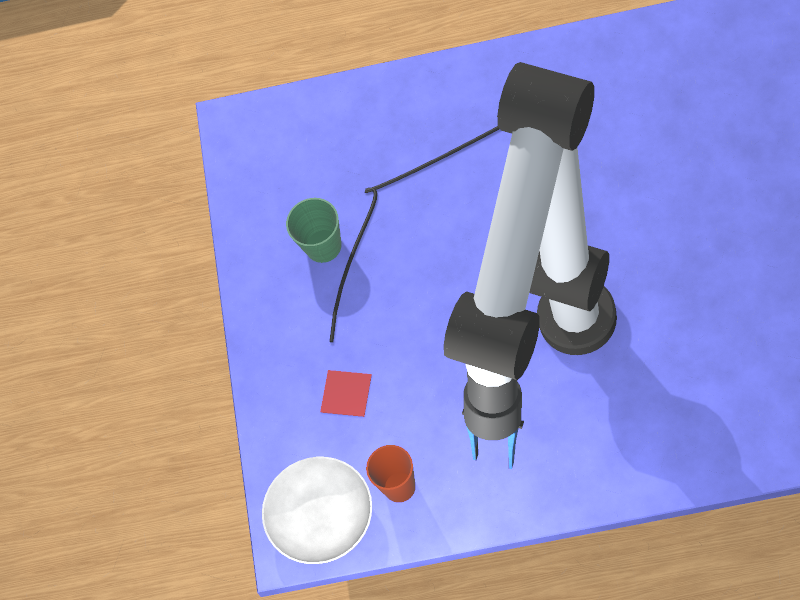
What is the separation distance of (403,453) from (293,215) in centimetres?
44.8

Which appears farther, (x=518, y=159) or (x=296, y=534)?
(x=296, y=534)

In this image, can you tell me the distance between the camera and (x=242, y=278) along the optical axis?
11.926 ft

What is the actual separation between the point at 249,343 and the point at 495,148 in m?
0.511

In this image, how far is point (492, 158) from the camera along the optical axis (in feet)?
11.966

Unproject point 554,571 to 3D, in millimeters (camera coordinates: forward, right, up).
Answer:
(4079, 281, -494)

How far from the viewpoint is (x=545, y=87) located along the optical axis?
2909 millimetres

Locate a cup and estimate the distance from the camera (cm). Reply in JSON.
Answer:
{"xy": [315, 229], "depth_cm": 363.6}

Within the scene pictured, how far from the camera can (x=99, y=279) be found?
446.6 cm

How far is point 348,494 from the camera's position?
3.450 meters

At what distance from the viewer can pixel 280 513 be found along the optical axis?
3.449 meters

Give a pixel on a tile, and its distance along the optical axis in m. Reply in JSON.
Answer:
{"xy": [346, 393], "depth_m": 3.524}

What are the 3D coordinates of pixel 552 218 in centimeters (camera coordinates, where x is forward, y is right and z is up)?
(313.8, 21.3, 11.4)

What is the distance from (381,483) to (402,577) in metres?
0.727

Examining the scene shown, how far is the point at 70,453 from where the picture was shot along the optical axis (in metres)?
4.327

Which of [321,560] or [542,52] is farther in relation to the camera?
[542,52]

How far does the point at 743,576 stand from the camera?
401.9 centimetres

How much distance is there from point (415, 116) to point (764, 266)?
0.631 m
